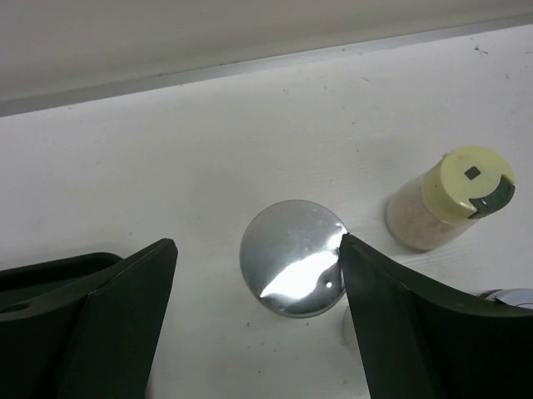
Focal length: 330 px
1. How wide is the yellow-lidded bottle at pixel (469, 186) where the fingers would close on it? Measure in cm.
5.0cm
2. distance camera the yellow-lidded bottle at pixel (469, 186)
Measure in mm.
209mm
